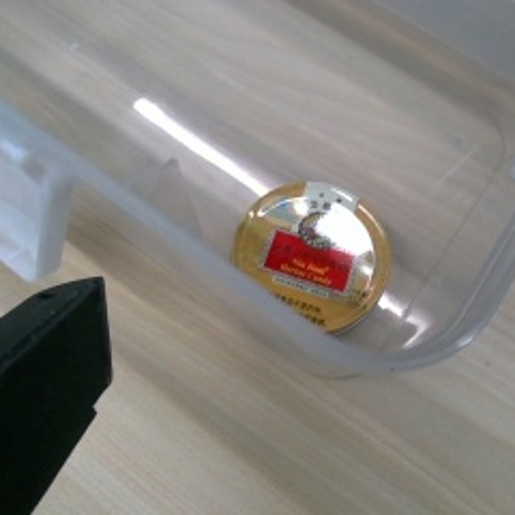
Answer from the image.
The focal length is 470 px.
<question>With the gripper opened to 20cm, will the round gold candy tin fit between the fingers?</question>
<answer>Yes</answer>
<question>How far into the scene is the round gold candy tin, counting from the camera in cm? Answer in a sentence.</question>
<answer>The round gold candy tin sits 20.7cm from the camera.</answer>
